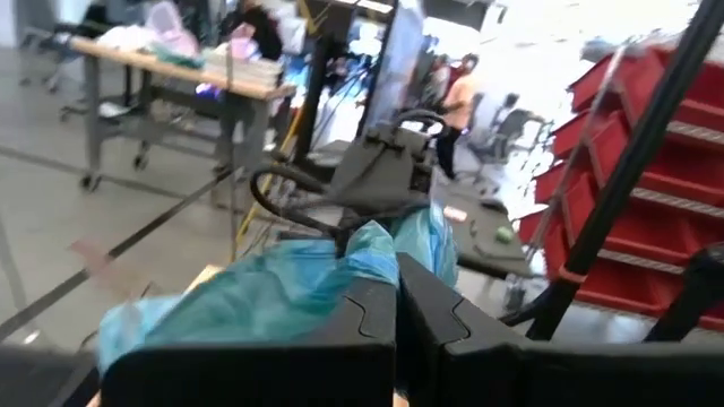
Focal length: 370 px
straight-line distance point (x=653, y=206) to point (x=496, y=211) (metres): 1.16
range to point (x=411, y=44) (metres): 1.14
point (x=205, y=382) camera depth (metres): 0.03
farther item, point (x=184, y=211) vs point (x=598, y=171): point (x=184, y=211)
